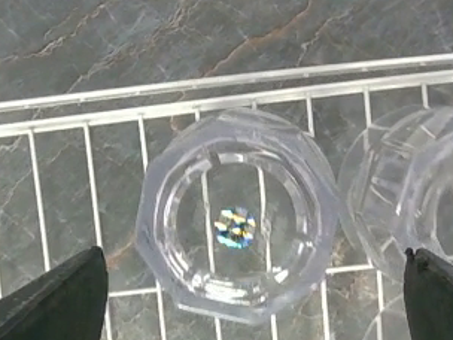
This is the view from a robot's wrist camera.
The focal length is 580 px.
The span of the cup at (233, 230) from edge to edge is 6.2 centimetres.
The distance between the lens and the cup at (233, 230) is 18.9 centimetres.
